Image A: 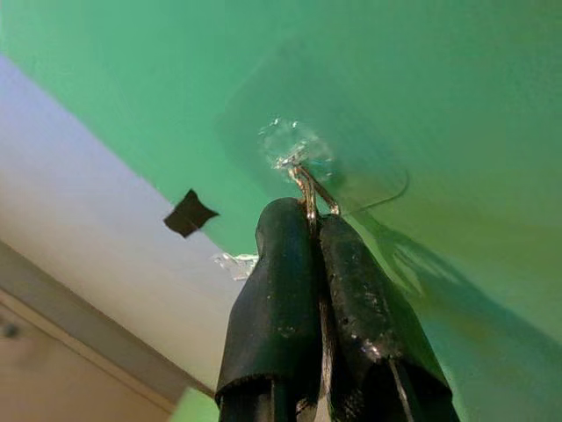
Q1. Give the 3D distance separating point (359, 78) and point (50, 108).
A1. ~0.20 metres

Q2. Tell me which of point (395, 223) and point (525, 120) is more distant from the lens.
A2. point (395, 223)

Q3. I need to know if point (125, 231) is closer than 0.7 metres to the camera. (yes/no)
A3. yes

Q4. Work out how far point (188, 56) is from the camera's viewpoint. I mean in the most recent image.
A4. ~0.11 metres

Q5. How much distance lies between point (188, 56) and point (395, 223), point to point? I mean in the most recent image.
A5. ~0.09 metres

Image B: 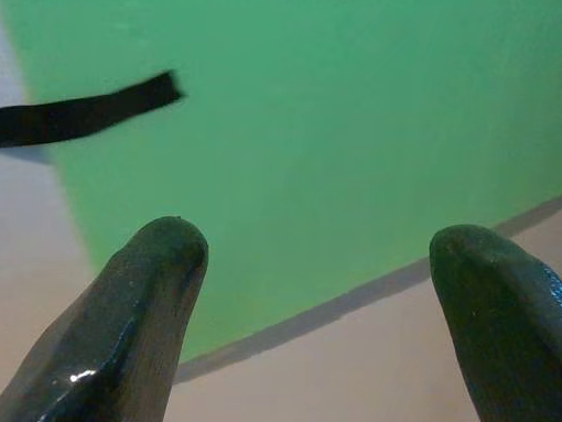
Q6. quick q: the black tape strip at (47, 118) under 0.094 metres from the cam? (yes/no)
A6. no

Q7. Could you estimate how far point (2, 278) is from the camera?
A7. ~0.19 metres

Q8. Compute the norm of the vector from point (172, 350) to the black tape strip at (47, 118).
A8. ~0.12 metres

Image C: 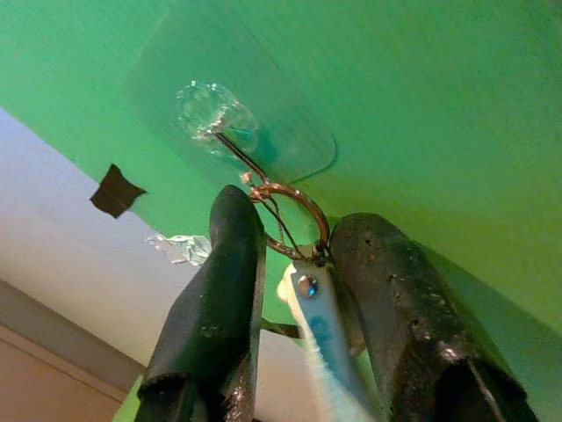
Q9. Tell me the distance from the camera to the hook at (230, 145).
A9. ~0.11 metres

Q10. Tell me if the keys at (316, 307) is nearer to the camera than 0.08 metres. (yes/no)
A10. no

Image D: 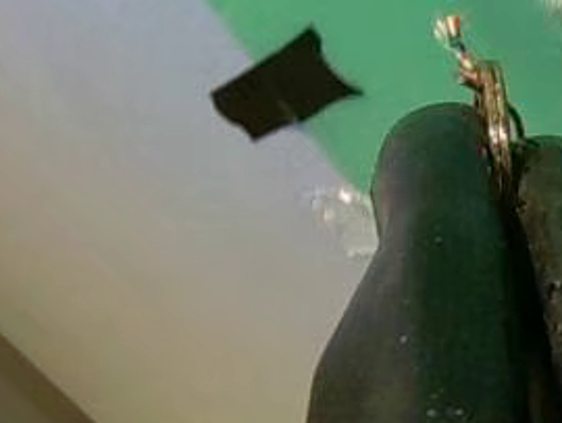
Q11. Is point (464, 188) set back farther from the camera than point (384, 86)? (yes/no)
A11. no

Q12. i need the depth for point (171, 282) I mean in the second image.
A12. ~0.08 metres

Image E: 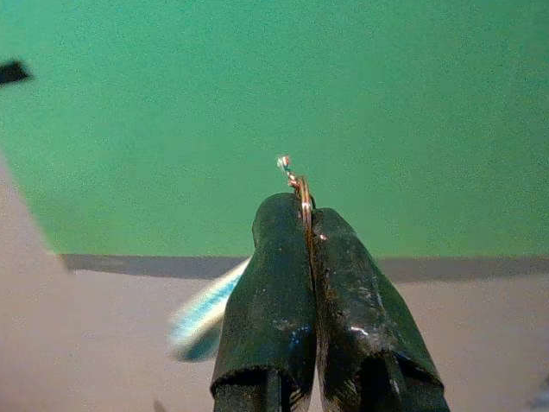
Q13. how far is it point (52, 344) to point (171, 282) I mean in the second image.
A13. ~0.02 metres

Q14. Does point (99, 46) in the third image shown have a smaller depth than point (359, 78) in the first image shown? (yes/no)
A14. no

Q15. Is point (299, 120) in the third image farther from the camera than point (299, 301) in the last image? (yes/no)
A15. yes

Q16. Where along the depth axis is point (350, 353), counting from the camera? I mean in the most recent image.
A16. ~0.06 metres

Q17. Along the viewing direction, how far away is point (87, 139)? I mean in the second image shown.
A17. ~0.18 metres

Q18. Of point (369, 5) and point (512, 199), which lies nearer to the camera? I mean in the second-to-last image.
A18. point (512, 199)

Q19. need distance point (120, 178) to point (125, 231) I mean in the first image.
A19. ~0.09 metres

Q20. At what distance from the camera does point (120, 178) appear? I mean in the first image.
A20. ~0.23 metres

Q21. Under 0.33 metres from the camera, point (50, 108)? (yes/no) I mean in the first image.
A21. yes

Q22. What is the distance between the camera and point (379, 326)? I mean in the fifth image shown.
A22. ~0.06 metres

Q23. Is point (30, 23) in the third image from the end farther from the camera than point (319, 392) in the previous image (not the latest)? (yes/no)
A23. yes

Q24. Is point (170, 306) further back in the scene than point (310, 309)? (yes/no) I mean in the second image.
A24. no

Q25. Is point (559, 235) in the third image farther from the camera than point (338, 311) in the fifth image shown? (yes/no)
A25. yes

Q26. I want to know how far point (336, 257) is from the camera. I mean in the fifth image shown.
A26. ~0.07 metres

